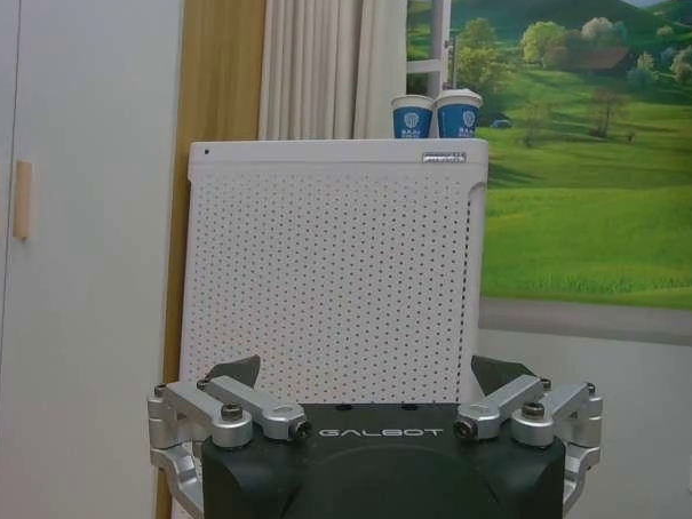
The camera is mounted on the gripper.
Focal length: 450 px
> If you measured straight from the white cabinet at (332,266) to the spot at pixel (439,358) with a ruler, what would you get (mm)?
236 millimetres.
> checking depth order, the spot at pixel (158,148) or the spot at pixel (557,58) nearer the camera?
The spot at pixel (158,148).
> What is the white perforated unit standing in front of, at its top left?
A pale curtain
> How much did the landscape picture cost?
The photo can't show that.
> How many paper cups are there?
There are two paper cups.
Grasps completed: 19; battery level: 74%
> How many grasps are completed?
19 grasps
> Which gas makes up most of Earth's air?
Nitrogen
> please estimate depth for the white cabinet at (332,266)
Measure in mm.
786 millimetres.
